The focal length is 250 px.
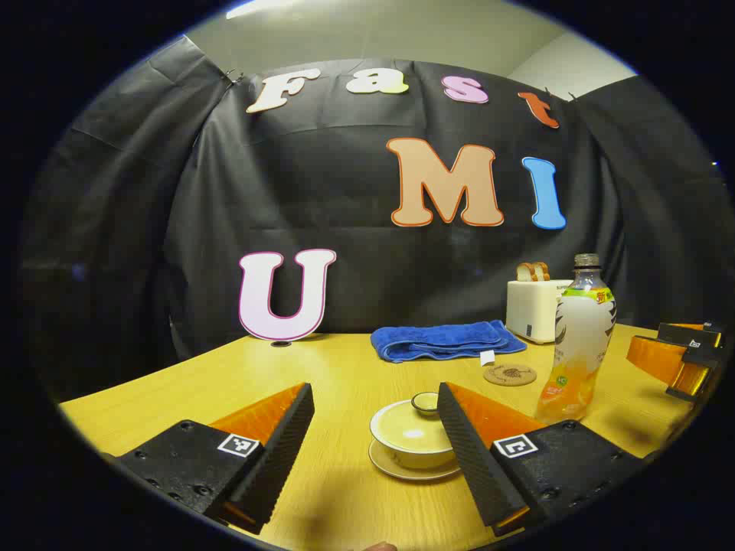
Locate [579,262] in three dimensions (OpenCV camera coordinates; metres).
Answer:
(0.196, -0.016, 0.165)

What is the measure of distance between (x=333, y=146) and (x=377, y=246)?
1.333ft

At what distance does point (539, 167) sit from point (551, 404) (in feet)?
2.891

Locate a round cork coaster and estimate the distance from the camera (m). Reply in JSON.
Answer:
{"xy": [510, 374], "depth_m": 0.311}

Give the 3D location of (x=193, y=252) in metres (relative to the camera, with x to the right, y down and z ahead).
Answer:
(-0.513, -0.080, 0.587)

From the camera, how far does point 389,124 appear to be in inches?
26.77

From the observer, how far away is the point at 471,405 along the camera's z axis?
0.105 meters

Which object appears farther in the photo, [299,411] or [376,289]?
[376,289]

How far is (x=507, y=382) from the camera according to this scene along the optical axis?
0.286m

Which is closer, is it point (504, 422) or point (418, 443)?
point (504, 422)

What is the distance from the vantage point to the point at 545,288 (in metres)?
0.438

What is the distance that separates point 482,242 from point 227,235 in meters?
0.792

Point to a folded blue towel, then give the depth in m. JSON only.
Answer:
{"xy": [447, 338], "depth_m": 0.514}

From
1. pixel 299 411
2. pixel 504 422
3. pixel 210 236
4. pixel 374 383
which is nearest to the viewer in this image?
pixel 504 422

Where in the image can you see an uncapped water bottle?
(579, 343)

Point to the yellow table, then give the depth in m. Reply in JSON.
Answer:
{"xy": [340, 374], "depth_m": 0.388}

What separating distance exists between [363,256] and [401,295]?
168mm

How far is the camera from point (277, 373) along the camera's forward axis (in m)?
0.379

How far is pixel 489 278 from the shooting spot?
2.203 feet

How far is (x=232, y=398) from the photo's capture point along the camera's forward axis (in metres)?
0.257

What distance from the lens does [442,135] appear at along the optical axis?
2.198 ft

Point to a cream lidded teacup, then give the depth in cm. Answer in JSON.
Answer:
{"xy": [416, 440], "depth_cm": 12.1}
